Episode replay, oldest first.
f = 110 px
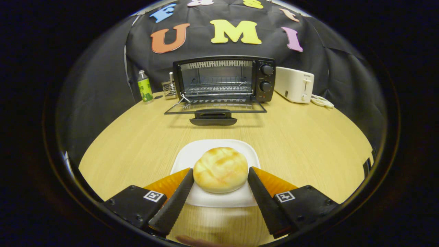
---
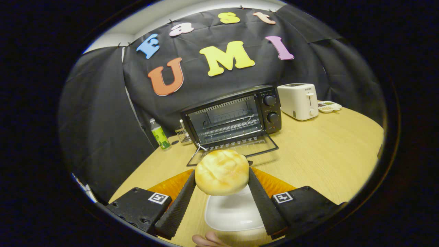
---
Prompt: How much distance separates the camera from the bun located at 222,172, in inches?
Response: roughly 4.5 inches

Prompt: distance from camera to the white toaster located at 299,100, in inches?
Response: roughly 13.6 inches

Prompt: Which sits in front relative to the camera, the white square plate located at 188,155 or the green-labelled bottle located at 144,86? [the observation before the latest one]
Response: the white square plate

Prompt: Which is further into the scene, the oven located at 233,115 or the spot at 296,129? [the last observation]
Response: the oven located at 233,115

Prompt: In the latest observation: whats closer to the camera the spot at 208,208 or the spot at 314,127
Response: the spot at 208,208

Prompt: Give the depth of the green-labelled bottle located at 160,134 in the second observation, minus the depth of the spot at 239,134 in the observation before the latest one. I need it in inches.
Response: 10.8 inches

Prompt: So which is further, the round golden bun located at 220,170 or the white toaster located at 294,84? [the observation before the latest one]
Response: the white toaster

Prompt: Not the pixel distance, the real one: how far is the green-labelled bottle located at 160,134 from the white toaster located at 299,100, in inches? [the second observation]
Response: roughly 25.8 inches

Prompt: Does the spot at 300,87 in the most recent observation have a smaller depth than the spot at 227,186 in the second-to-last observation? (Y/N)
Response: N

